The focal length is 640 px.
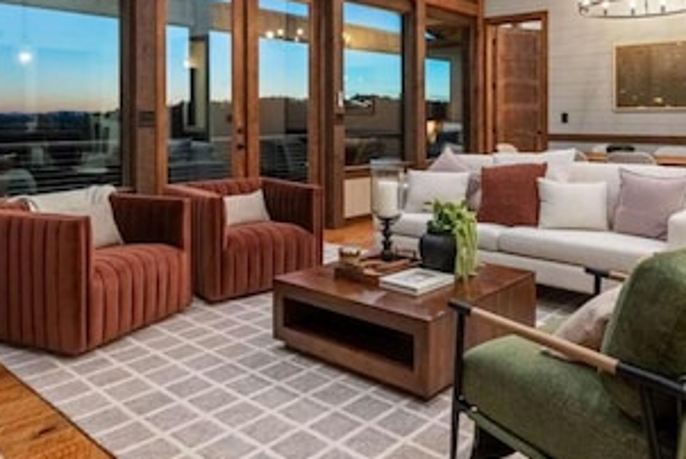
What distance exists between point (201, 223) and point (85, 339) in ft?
3.51

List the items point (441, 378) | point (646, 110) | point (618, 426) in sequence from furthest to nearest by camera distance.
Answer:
point (646, 110) > point (441, 378) > point (618, 426)

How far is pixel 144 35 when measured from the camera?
184 inches

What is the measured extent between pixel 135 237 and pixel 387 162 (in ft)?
12.5

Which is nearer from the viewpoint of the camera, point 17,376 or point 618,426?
point 618,426

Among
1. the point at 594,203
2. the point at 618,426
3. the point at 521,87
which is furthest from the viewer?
the point at 521,87

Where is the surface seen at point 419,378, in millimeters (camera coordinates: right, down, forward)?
(310, 569, 2628)

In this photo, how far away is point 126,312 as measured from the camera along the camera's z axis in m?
3.41

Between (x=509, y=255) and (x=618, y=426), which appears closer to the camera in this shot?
(x=618, y=426)

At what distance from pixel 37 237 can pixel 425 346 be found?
1904 millimetres

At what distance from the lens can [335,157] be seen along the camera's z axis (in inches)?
250

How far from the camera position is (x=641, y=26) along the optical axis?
6903 millimetres

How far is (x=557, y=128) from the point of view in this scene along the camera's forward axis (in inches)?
306

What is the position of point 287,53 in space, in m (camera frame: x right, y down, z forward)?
(-0.51, -1.68, 5.97)

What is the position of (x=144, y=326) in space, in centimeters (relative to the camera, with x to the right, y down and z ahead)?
(-103, 48, 358)

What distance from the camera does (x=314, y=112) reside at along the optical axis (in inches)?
247

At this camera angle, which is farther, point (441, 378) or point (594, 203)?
point (594, 203)

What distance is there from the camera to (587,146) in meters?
7.52

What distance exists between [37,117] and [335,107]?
271 centimetres

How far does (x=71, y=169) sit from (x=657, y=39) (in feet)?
20.0

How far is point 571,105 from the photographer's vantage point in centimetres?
760

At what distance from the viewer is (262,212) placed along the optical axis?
4621 millimetres

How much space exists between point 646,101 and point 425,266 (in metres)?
5.19
